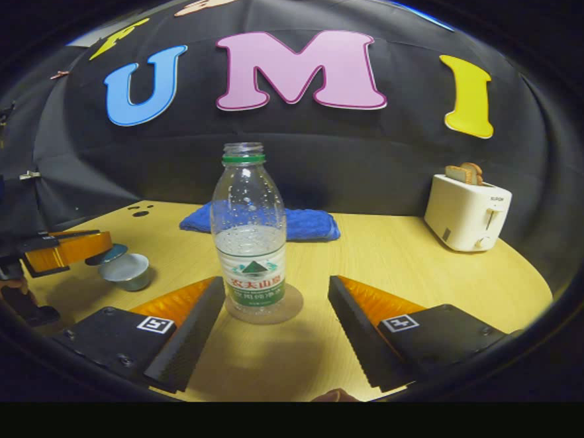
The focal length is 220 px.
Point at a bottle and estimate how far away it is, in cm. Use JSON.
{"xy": [246, 205], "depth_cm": 16.9}
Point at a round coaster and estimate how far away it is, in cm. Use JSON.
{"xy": [288, 306], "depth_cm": 25.8}
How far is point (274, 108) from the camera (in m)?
0.46
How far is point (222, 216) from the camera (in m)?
0.17
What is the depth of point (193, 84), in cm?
45.0
